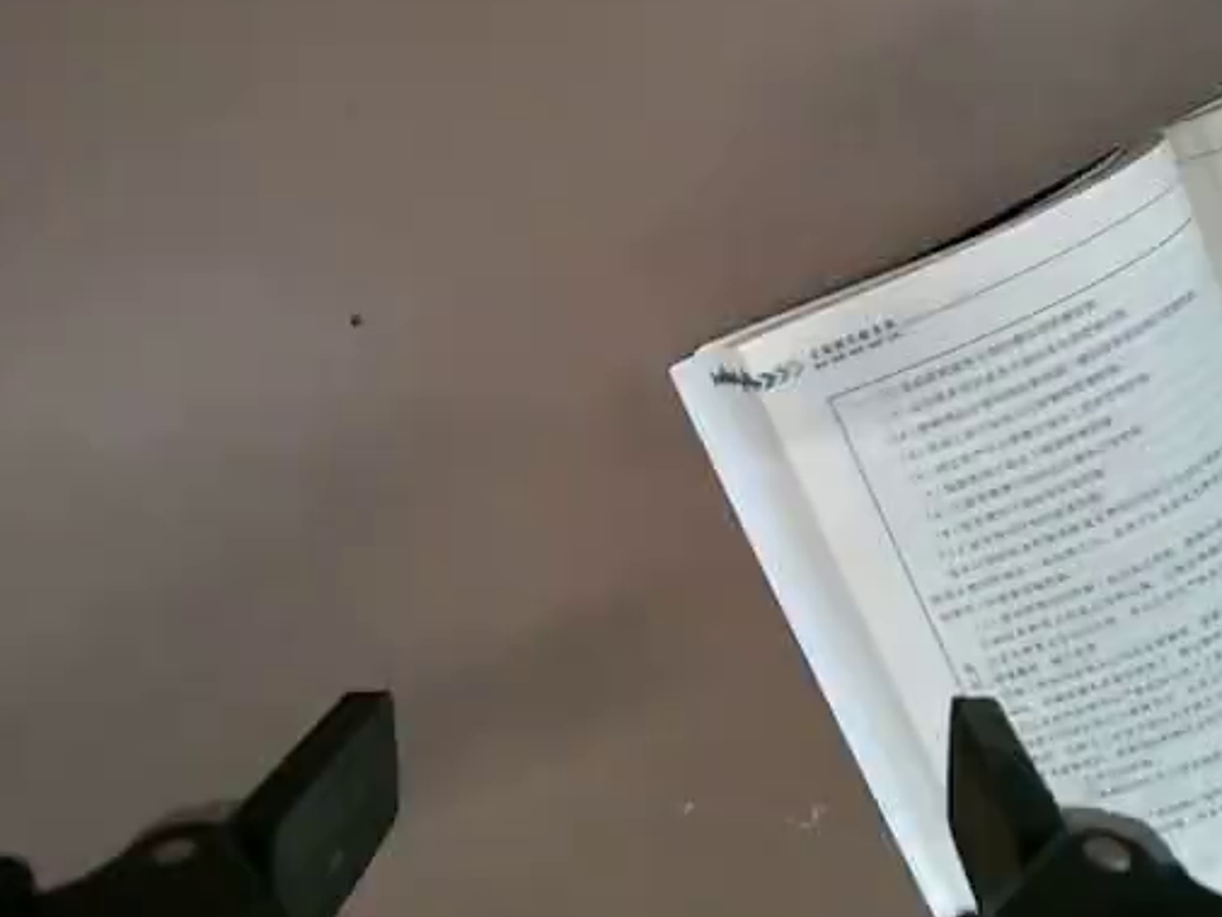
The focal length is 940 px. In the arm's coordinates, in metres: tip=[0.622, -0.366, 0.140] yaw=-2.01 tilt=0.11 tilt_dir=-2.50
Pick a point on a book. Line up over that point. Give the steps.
Book: at (1136, 465)
Spot straight below the gripper: (663, 484)
Gap right in the picture ~ 0.135 m
Gap up in the picture ~ 0.012 m
Picture right, in the arm's axes = (cos(yaw), sin(yaw)) = (cos(-2.01), sin(-2.01)) = (-0.425, -0.905)
Picture up, in the arm's axes = (-sin(yaw), cos(yaw)) = (0.905, -0.425)
Move = gap right * picture right + gap up * picture up = 0.135 * (-0.425, -0.905) + 0.012 * (0.905, -0.425) = (-0.047, -0.127) m
New position = tip + move = (0.622, -0.366) + (-0.047, -0.127) = (0.575, -0.493) m
Length of the move = sqrt((-0.047)**2 + (-0.127)**2) = 0.135 m
Lined up before moving (within 0.02 m)? 0.135 >= 0.02, so no
